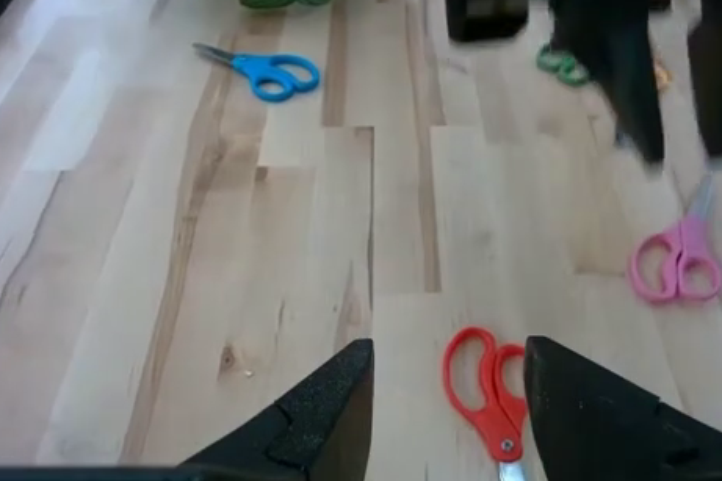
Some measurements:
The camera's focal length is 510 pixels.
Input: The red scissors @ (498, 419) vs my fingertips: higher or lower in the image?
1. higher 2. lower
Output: 2. lower
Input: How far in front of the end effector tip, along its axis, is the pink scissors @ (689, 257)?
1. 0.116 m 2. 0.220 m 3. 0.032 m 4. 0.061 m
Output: 2. 0.220 m
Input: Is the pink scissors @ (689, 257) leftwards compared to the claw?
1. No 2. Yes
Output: 1. No
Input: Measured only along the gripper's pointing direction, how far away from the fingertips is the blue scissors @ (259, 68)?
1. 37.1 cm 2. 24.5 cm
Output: 1. 37.1 cm
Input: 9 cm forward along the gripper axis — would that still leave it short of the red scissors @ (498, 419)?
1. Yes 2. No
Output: 1. Yes
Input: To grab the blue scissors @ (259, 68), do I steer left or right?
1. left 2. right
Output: 1. left
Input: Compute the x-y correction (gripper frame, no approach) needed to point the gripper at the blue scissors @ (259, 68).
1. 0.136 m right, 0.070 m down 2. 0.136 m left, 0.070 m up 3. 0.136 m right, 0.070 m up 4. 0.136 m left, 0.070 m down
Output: 2. 0.136 m left, 0.070 m up
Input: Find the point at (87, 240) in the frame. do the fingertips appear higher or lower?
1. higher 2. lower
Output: 2. lower
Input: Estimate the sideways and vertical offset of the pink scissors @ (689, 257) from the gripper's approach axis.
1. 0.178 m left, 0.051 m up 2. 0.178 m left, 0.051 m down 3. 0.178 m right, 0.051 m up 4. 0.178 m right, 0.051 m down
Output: 4. 0.178 m right, 0.051 m down
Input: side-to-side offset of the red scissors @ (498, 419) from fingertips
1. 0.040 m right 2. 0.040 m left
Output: 1. 0.040 m right
